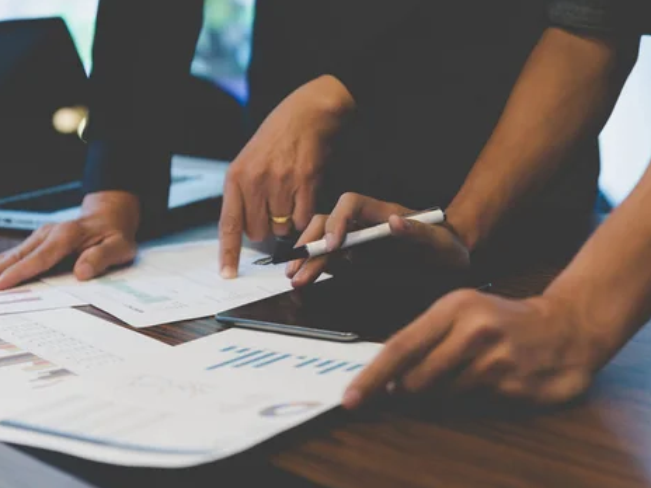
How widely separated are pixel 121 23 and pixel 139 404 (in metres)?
0.85

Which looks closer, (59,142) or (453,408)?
(453,408)

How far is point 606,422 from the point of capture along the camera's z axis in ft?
1.96

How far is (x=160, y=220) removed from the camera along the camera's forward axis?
1285 millimetres

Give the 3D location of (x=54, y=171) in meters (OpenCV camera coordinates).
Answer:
(-0.47, -0.13, 1.48)

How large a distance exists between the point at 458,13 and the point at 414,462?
0.84 meters

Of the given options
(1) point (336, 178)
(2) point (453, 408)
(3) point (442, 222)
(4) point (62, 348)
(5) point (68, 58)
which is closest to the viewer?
(2) point (453, 408)

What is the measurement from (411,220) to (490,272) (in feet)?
0.54

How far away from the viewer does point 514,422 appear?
60 centimetres

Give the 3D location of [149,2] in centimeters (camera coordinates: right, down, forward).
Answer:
(-27, -37, 130)

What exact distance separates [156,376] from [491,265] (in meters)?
0.52

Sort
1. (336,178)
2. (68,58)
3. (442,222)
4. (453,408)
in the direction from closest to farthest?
1. (453,408)
2. (442,222)
3. (336,178)
4. (68,58)

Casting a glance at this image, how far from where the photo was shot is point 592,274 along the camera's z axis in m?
0.64

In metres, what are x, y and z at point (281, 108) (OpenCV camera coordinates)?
(-0.06, -0.17, 1.08)

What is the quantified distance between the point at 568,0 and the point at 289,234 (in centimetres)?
45

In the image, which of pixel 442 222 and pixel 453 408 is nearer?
pixel 453 408

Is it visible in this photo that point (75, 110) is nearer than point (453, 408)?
No

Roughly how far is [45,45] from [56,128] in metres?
0.15

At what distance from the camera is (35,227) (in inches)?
49.8

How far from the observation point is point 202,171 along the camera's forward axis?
1.77m

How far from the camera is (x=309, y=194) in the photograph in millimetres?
1058

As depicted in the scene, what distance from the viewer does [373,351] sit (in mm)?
705

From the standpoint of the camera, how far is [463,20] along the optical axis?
1231 mm
